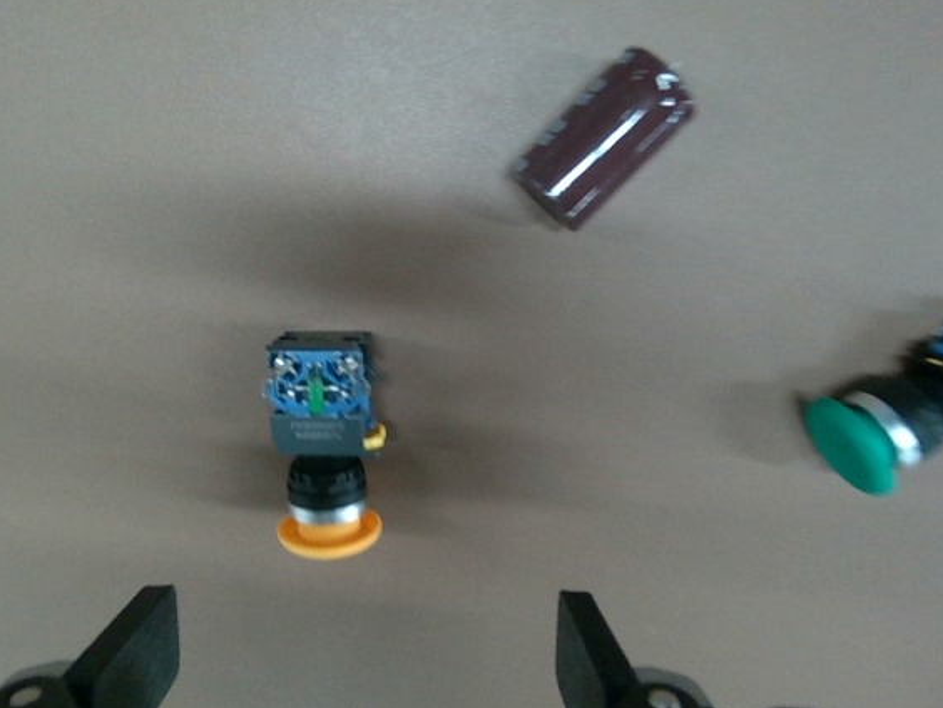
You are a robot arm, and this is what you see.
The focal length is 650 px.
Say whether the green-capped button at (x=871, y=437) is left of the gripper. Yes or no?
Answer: no
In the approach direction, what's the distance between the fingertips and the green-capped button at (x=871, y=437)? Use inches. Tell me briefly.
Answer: 2.2 inches or so.
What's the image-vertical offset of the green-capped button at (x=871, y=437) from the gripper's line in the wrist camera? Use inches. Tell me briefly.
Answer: Approximately 1.2 inches up.
